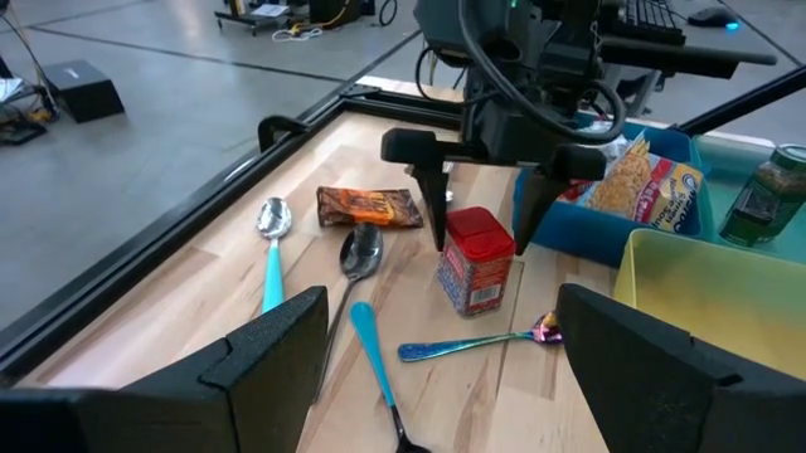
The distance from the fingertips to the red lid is 23.0 centimetres.
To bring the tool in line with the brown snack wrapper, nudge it left.
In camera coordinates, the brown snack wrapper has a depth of 48.9 centimetres.
